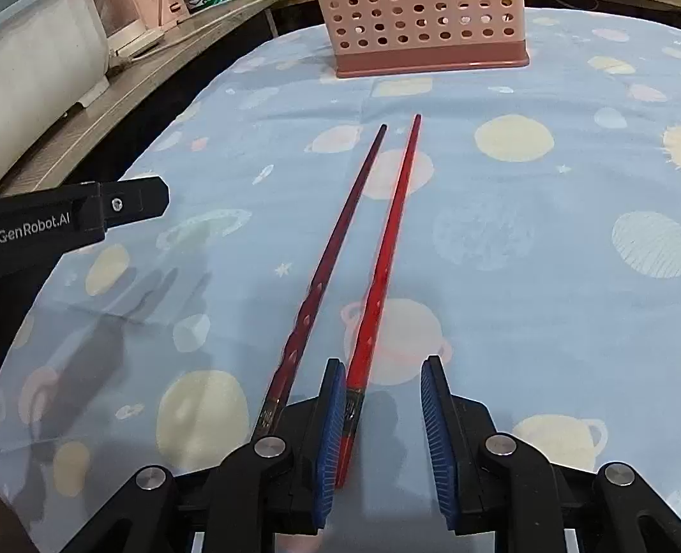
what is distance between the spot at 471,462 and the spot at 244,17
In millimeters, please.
approx. 631 mm

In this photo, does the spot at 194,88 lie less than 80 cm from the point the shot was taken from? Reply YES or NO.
YES

